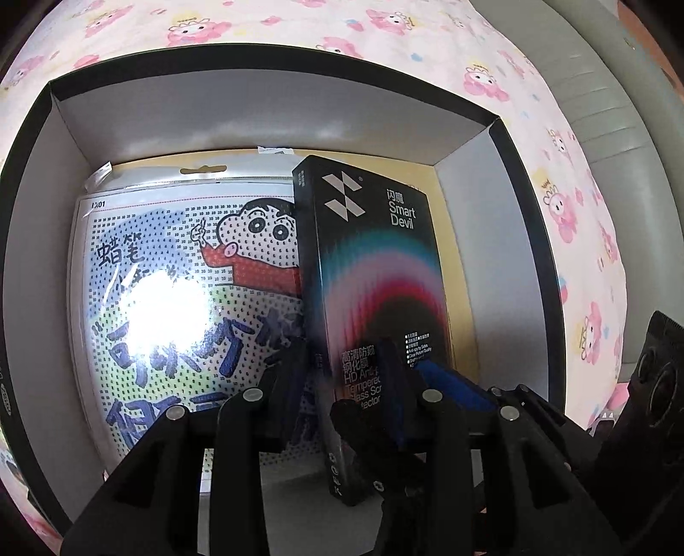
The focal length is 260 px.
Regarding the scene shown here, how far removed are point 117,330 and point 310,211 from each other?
115 millimetres

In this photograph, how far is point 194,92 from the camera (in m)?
0.079

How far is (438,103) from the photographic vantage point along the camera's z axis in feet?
0.377

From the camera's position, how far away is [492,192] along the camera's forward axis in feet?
0.447

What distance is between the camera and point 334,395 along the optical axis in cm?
11.0

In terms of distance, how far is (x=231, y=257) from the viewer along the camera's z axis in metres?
0.122

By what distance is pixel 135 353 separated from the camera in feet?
0.314

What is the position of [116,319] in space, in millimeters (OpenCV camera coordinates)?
(-111, 19, 94)

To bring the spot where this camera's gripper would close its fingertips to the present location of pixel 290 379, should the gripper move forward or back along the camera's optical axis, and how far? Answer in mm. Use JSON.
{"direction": "back", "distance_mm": 43}

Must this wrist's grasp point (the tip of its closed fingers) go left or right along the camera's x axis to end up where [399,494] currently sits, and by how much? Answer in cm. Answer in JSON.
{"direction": "right", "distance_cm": 2.4}

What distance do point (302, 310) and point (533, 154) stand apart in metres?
0.318

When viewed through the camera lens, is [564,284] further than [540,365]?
Yes

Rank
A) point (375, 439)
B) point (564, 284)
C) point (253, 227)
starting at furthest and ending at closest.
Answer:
point (564, 284), point (253, 227), point (375, 439)

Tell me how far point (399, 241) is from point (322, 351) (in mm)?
73

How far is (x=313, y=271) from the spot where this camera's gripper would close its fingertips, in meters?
0.043

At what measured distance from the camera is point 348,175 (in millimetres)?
131

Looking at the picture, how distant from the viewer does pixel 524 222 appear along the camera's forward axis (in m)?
0.119

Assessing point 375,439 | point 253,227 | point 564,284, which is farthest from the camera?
point 564,284

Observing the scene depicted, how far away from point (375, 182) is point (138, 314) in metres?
0.144

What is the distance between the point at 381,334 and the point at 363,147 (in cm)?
11.5

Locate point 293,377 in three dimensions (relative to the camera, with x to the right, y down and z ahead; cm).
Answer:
(-1.7, 3.5, 9.0)

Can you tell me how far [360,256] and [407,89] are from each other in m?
0.092

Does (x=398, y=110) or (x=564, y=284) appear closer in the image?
(x=398, y=110)

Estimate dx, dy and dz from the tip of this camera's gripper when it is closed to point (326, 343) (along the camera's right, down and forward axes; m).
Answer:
(-0.006, -0.008, -0.018)

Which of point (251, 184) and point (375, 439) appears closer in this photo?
point (375, 439)

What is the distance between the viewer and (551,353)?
0.111 meters

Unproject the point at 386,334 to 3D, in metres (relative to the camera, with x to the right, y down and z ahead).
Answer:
(0.023, 0.026, 0.129)
